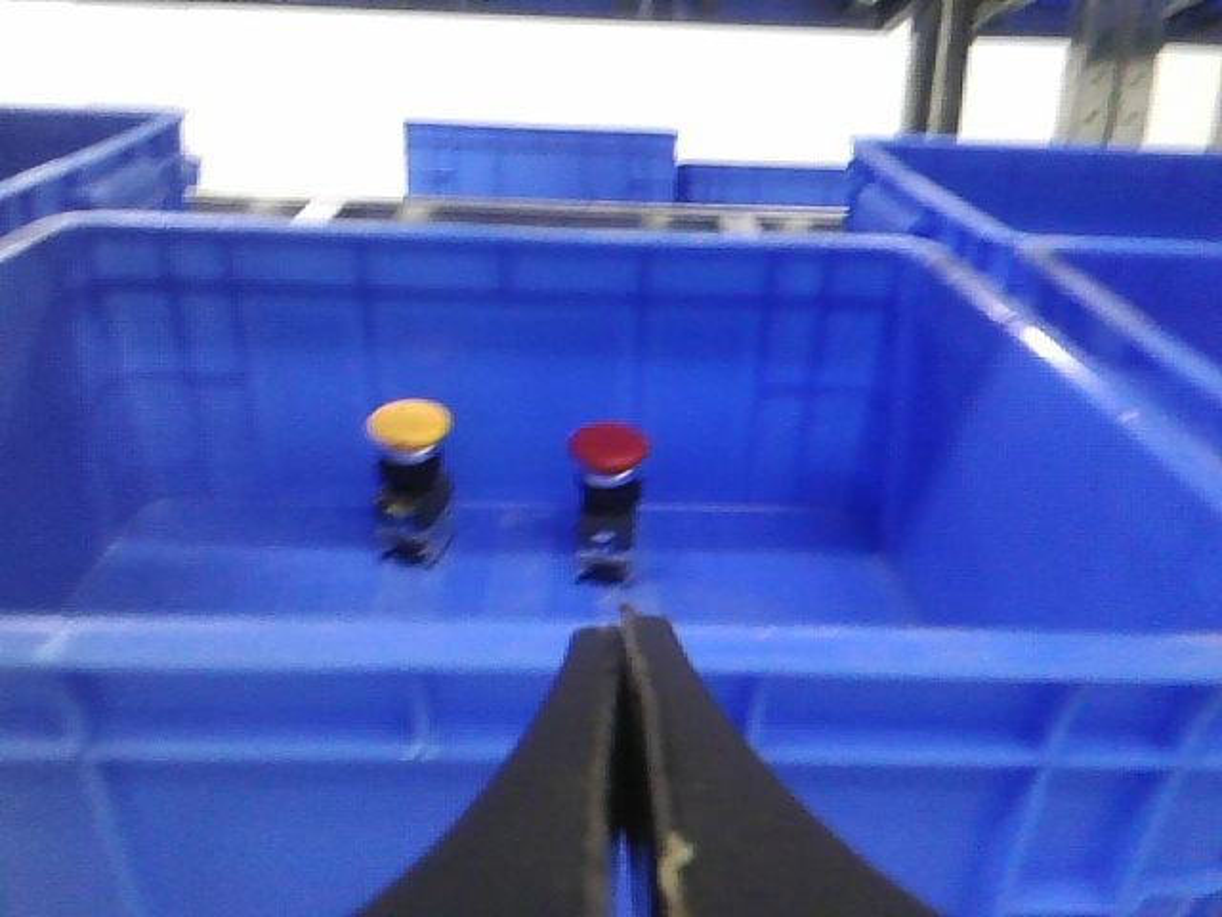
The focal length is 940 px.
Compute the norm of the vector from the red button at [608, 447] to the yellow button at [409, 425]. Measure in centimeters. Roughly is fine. 10 cm
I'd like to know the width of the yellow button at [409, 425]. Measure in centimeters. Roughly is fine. 4 cm
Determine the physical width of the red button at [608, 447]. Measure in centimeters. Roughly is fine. 4 cm
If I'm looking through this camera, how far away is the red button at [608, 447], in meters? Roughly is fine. 0.45 m
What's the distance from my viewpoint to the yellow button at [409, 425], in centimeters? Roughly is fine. 46 cm
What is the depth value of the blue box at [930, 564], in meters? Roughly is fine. 0.44 m
